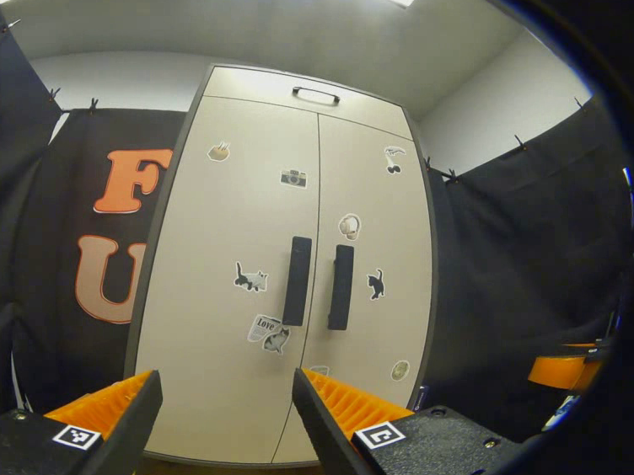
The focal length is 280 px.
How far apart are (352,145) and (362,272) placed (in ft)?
0.919

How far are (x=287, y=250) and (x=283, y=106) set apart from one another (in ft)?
1.114

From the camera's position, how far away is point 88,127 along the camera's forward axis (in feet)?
2.290

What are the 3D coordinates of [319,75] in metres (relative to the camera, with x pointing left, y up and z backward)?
(-0.127, 1.350, -1.686)

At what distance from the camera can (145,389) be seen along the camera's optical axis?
0.094 metres

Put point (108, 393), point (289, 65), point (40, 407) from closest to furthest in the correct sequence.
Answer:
1. point (108, 393)
2. point (40, 407)
3. point (289, 65)

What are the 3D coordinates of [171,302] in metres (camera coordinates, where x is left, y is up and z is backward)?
(0.199, -0.107, -0.327)

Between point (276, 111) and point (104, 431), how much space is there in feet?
1.877

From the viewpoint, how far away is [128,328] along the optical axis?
0.629 meters

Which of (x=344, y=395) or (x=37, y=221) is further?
(x=37, y=221)

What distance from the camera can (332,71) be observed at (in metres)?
1.632

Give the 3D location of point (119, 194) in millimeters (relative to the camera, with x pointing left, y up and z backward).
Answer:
(633, 172, -697)

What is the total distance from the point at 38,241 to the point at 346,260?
90.1cm

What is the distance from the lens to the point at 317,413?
0.101 m

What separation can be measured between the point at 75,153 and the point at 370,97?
1.029 metres

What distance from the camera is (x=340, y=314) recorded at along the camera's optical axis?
37.5cm

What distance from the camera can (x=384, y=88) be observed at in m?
1.725

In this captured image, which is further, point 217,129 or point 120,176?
point 120,176

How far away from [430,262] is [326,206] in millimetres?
237

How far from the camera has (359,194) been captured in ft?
1.584

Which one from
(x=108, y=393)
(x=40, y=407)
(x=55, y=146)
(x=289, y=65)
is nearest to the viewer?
(x=108, y=393)

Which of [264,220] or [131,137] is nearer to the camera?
[264,220]

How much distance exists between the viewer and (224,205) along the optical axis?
1.289 feet
